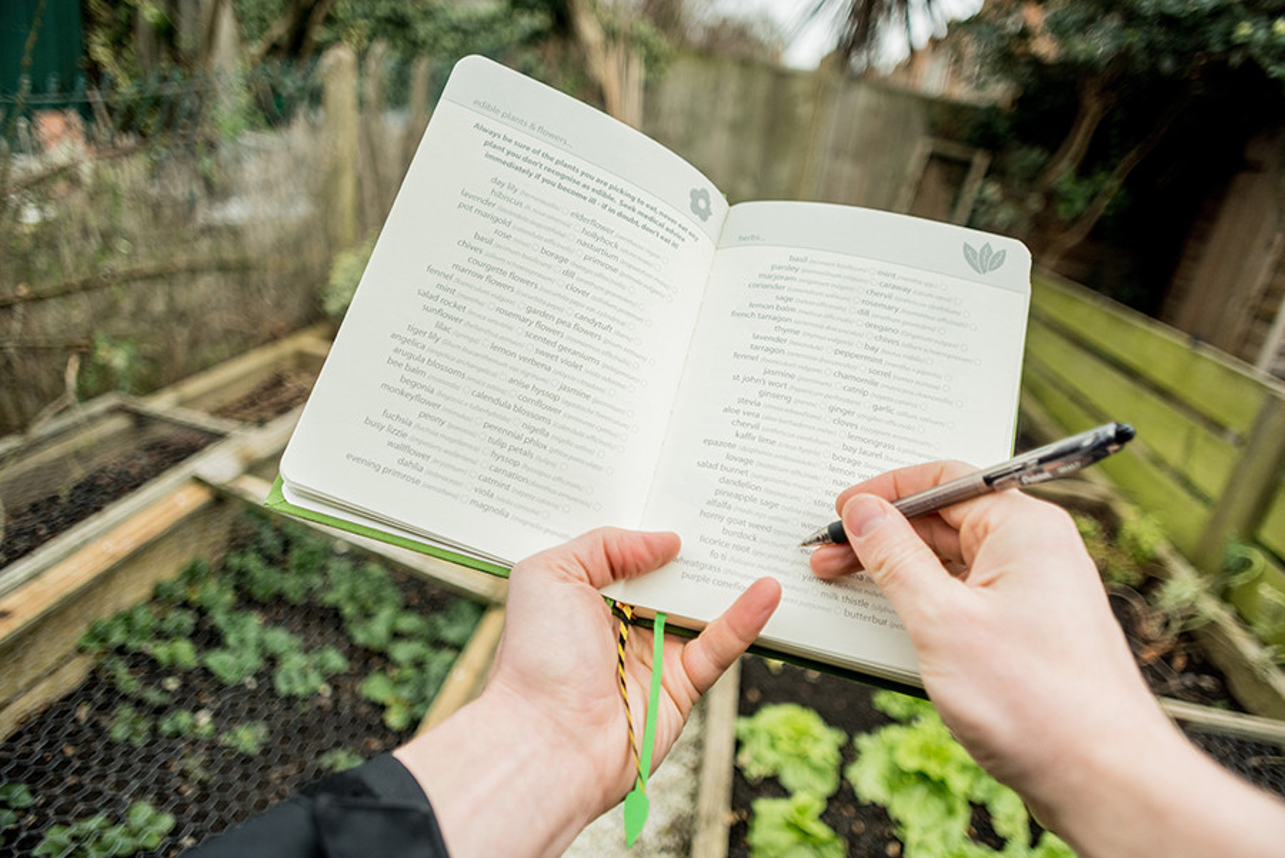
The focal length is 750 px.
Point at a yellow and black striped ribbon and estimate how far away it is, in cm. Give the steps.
Location: (620, 673)
Edges: (618, 601), (640, 780)
Apparent size = √((640 - 618)² + (780 - 601)²) = 180 px
True size ≈ 8.5 cm
Distance = focal length · true size / apparent size = 750 · 8.5 / 180 = 35.4 cm
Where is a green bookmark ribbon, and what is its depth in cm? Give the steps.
Location: (648, 740)
Edges: (631, 845), (663, 614)
Apparent size = √((663 - 631)² + (845 - 614)²) = 233 px
True size ≈ 10.2 cm
Distance = focal length · true size / apparent size = 750 · 10.2 / 233 = 32.8 cm
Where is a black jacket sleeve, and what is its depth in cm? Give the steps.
Location: (339, 820)
Edges: (184, 854), (430, 805)
Apparent size = √((430 - 184)² + (854 - 805)²) = 251 px
True size ≈ 9.1 cm
Distance = focal length · true size / apparent size = 750 · 9.1 / 251 = 27.2 cm
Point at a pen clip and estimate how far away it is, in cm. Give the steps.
Location: (1061, 457)
Edges: (987, 484), (1132, 430)
Apparent size = √((1132 - 987)² + (484 - 430)²) = 155 px
True size ≈ 5.8 cm
Distance = focal length · true size / apparent size = 750 · 5.8 / 155 = 28.1 cm
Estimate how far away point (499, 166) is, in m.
0.366
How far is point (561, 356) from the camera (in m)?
0.353
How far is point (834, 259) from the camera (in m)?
0.384
